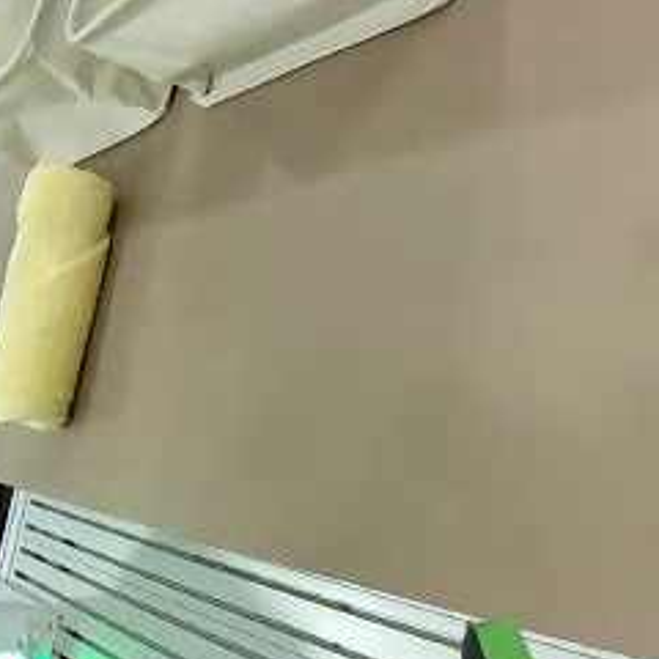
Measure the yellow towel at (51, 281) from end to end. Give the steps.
Physical span ≈ 21.5 cm
Opposite edges: (20, 425), (76, 167)
Span in pixels = √((76 − 20)² + (425 − 167)²) = 264 px
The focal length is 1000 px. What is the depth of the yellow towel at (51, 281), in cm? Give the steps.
Distance = focal length × physical span ÷ span in pixels = 1000 × 21.5 ÷ 264 = 81.4 cm
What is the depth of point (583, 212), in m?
0.411
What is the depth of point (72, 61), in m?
0.743
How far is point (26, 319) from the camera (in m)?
0.782
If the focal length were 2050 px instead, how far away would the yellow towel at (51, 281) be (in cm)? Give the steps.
Distance = focal length × physical span ÷ span in pixels = 2050 × 21.5 ÷ 264 = 167.0 cm
